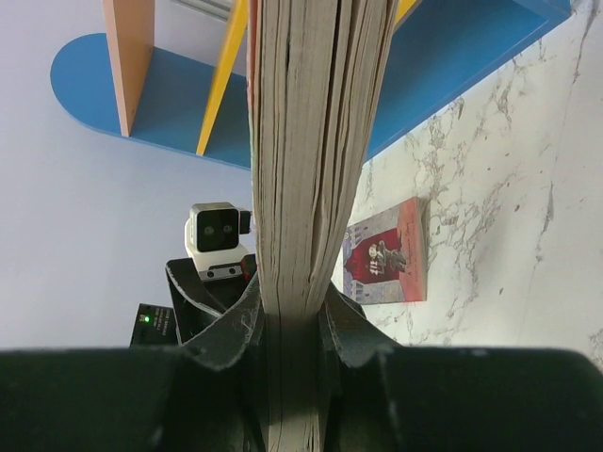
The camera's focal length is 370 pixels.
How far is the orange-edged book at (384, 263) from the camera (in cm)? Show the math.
True span: about 12.7 cm
Edge pixels: (384, 211), (384, 302)
Span in pixels = 302 - 211 = 91 px
Depth = focal length * true span / span in pixels = 370 * 12.7 / 91 = 51.6 cm
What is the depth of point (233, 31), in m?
0.40
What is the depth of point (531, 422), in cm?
3.0
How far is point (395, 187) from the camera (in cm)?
54.0
